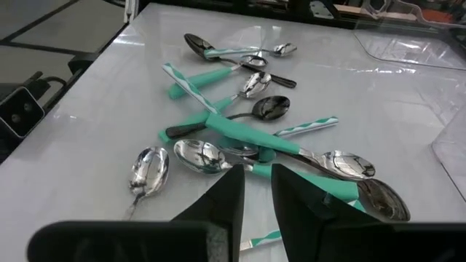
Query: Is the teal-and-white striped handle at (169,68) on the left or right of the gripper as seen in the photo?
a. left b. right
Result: a
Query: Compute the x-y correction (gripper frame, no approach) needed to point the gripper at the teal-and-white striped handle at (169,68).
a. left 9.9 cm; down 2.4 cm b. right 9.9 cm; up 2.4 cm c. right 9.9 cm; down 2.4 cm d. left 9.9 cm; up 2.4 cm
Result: d
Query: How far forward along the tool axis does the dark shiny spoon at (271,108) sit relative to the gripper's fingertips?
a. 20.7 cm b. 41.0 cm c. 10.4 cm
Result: a
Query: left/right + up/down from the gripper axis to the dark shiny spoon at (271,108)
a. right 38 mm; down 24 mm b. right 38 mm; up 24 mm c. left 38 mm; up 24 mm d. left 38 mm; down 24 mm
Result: a
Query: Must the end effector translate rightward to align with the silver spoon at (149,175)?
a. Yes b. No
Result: b
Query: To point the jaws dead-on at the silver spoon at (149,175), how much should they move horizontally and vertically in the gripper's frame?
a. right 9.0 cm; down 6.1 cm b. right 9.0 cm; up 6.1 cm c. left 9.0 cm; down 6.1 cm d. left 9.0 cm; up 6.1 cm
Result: c
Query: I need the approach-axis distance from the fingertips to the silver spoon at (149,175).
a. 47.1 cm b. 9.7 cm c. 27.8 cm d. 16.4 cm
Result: b
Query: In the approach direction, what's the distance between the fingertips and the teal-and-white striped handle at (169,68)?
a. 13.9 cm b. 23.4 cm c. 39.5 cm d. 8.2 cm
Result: b
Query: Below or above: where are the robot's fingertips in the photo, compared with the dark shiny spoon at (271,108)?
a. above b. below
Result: b
